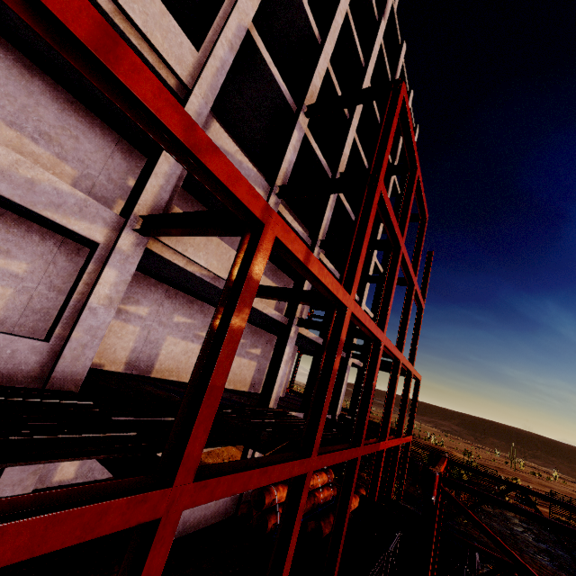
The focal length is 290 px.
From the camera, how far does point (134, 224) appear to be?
6641 mm

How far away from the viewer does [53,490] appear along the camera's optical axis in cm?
277

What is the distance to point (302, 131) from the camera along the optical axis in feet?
39.2

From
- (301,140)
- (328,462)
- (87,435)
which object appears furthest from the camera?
(301,140)

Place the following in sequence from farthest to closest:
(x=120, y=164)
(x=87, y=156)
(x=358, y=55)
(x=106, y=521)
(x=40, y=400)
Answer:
(x=358, y=55), (x=120, y=164), (x=87, y=156), (x=40, y=400), (x=106, y=521)

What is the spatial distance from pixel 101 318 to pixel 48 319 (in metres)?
4.23

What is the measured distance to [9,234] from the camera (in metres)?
7.95

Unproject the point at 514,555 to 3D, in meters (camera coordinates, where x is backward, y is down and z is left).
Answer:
(-3.27, 3.04, -2.57)

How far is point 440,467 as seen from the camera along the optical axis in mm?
4426

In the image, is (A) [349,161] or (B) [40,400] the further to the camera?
(A) [349,161]

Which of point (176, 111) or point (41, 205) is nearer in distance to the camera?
point (176, 111)

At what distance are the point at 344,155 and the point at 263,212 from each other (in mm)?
12998

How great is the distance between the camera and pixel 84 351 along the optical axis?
604 centimetres

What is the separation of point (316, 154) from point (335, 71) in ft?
27.2

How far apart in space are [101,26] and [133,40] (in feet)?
18.6

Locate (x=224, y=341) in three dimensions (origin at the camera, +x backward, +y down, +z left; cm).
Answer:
(-398, 74, 88)

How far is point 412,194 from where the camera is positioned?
12562 mm

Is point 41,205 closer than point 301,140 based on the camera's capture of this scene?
Yes

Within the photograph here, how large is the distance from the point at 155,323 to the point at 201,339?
8.65ft

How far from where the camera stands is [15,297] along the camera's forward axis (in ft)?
26.8

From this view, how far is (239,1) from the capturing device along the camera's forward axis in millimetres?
8547

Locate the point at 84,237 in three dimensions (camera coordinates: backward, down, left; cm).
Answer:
(-607, -107, 430)

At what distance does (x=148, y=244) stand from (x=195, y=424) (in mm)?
5135
